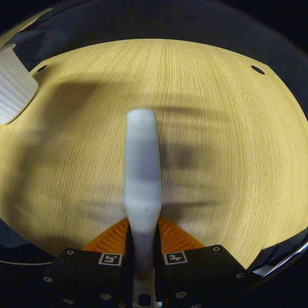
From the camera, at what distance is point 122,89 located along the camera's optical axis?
0.209 metres

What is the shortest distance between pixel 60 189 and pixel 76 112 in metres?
0.138

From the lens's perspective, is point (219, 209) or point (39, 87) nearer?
point (219, 209)

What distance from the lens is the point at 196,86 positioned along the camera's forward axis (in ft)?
0.689

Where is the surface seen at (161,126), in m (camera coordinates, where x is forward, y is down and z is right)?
(0.184, -0.041, 0.011)

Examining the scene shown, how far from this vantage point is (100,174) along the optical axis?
164 millimetres

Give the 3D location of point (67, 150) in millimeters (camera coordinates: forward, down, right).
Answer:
(176, -8, -122)

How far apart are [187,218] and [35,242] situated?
0.811 feet

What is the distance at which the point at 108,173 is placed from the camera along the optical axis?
16.5 cm

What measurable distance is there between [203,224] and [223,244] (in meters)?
0.052

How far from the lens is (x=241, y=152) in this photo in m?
0.172

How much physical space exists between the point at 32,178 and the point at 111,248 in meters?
0.189

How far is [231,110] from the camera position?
0.194 meters

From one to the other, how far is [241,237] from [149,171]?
6.64 inches

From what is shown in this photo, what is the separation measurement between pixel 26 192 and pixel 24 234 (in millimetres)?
95

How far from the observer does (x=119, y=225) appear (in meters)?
0.112

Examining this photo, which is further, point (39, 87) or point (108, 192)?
point (39, 87)

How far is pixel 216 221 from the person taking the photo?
145mm

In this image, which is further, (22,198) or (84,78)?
(84,78)

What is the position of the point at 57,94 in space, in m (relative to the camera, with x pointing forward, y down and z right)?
(0.221, -0.147, -0.190)

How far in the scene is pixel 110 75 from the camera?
8.92 inches
